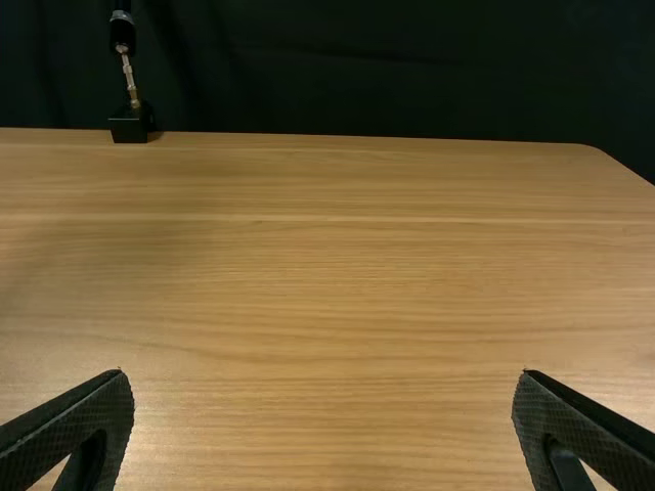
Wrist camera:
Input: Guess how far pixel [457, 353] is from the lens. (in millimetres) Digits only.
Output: 284
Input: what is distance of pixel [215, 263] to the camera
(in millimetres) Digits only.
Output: 352
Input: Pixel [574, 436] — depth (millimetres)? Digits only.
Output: 72
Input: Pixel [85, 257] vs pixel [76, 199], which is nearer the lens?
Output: pixel [85, 257]
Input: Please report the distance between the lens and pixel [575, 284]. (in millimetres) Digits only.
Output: 350
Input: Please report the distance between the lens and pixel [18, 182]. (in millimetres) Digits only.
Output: 453
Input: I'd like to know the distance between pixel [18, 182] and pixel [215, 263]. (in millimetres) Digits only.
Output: 288
